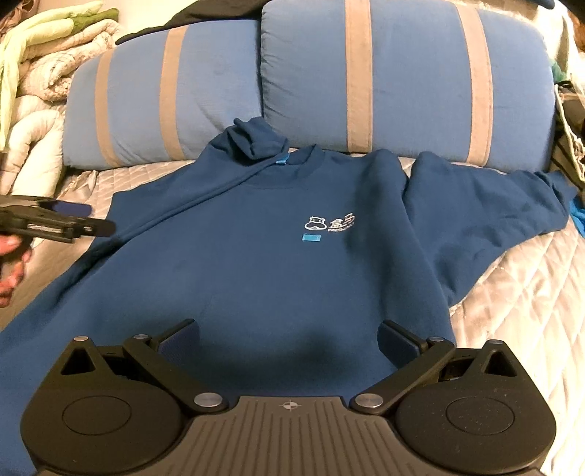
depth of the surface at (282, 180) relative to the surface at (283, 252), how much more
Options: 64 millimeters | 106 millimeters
106 millimeters

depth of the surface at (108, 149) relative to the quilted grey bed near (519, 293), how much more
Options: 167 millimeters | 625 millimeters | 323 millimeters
323 millimeters

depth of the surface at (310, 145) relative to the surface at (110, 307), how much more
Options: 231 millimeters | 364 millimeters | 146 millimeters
231 millimeters

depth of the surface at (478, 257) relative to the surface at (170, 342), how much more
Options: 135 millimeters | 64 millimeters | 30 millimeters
135 millimeters

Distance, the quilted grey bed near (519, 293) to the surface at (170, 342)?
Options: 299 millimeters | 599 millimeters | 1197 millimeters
299 millimeters

